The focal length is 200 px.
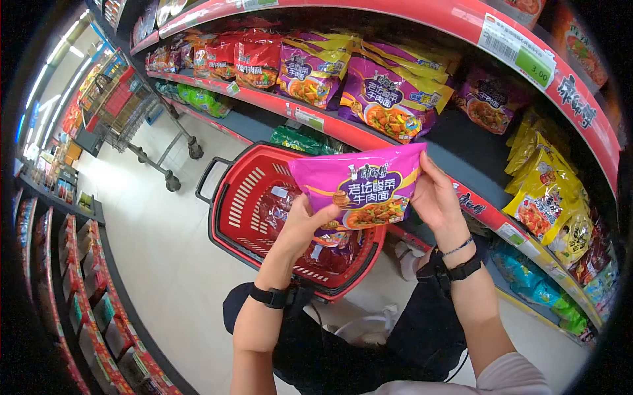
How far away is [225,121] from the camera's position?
2.814 ft

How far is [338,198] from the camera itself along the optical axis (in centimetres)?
28.0

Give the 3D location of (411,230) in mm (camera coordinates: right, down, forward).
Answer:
(280, 104, 598)

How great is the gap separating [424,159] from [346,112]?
19.7cm

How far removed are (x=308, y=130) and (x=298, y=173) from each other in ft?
1.257

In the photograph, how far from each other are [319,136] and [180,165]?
0.977 metres

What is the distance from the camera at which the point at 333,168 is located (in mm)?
259

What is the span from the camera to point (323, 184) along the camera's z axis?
274 mm

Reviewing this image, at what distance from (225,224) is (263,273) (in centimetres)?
32.7

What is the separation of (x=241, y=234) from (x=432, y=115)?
24.12 inches

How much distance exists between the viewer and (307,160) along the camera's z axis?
10.06 inches

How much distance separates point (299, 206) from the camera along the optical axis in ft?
1.006

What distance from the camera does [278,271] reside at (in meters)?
0.293

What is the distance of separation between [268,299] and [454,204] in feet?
1.048

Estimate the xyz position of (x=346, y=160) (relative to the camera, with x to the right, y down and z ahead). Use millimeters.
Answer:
(28, -47, 252)

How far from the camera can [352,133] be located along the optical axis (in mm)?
399

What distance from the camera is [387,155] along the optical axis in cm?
25.0

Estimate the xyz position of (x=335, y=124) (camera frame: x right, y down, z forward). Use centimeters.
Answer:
(2.5, -15.4, 41.0)
